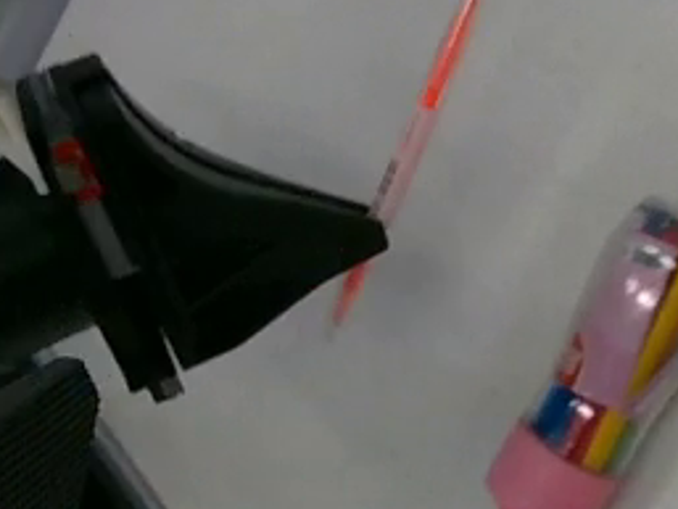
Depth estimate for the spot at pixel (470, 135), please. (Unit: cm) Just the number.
45.9
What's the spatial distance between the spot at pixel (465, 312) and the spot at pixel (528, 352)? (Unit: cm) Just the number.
3.7
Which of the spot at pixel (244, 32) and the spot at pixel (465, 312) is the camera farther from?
spot at pixel (244, 32)
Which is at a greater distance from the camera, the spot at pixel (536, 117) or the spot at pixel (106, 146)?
spot at pixel (536, 117)
